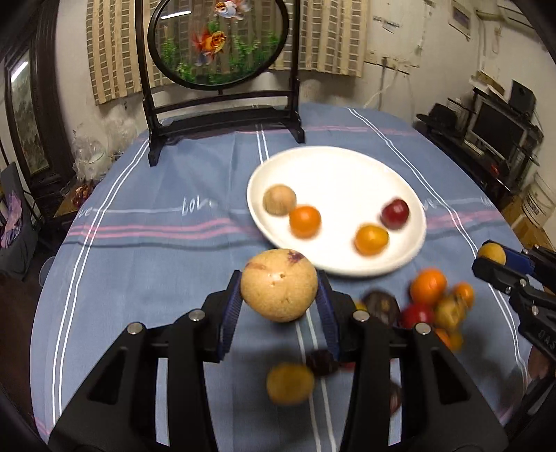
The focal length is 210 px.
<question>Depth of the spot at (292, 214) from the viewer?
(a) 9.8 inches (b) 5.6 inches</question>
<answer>a</answer>
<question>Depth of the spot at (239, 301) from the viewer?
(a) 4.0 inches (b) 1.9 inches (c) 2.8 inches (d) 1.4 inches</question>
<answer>a</answer>
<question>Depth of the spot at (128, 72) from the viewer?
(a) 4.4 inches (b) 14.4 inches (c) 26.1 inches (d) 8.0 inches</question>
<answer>c</answer>
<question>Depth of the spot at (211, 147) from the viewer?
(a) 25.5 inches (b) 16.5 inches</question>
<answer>b</answer>
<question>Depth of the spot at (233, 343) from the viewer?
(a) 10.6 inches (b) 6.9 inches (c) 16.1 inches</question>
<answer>b</answer>
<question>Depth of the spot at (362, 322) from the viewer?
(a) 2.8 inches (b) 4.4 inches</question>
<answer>a</answer>
